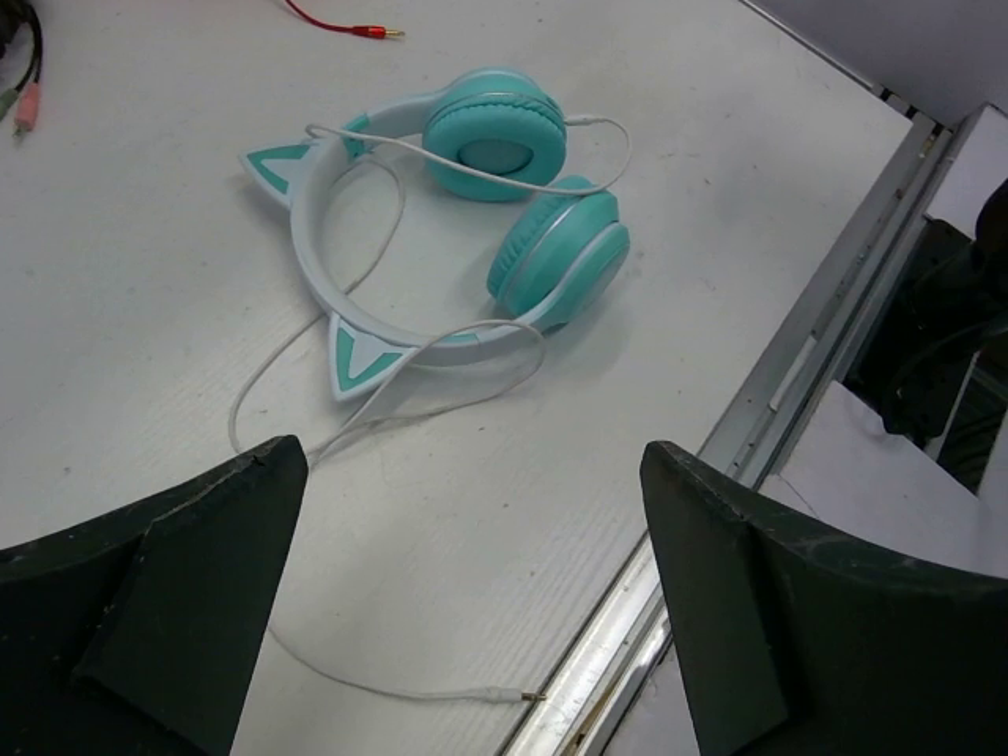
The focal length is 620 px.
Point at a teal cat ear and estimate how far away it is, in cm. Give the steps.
Position in the image: (274, 166)
Edge pixels: (251, 151), (301, 174)
Span in pixels = √((301 − 251)² + (174 − 151)²) = 55 px
Physical span ≈ 3.4 cm
Depth = focal length × physical span / span in pixels = 620 × 3.4 / 55 = 38.3 cm
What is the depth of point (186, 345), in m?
0.336
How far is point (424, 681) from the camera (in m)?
0.295
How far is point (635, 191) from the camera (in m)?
0.453
